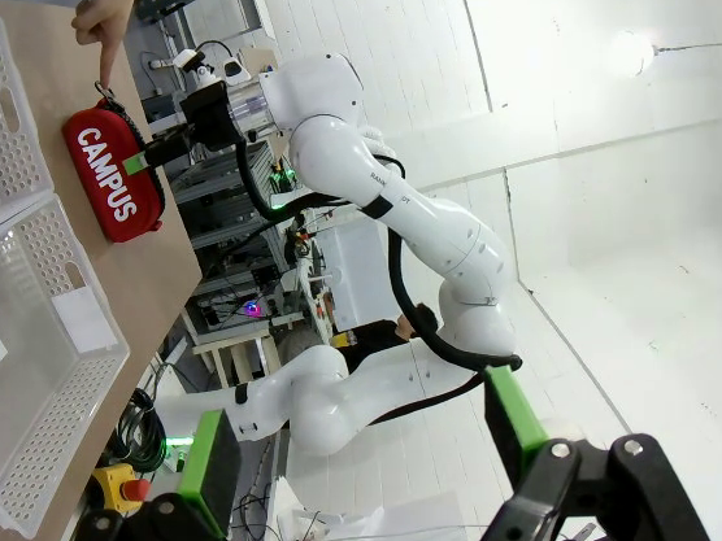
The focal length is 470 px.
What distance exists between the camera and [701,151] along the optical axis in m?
3.644

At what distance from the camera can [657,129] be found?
3595mm

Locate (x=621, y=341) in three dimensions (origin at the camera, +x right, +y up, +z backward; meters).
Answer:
(1.934, -0.528, -3.106)

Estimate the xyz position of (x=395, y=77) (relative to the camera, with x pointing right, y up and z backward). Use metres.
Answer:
(0.289, 1.543, -3.547)

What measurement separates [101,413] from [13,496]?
0.706ft

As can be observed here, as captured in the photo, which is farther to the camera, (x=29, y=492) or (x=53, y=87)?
(x=53, y=87)

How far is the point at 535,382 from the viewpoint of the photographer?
10.124 feet

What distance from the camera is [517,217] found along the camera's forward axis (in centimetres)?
400.9

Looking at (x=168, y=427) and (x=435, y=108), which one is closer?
(x=168, y=427)

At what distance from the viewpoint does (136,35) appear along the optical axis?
266.1 cm

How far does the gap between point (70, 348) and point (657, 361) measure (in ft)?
11.162

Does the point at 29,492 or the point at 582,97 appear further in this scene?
the point at 582,97

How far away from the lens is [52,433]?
369 millimetres

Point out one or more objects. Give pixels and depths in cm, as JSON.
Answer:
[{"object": "pouch", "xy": [117, 182], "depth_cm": 58.2}]

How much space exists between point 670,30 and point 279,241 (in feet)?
12.727

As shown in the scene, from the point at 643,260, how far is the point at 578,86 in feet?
5.566

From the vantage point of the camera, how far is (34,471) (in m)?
0.320

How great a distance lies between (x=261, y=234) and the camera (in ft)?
8.150
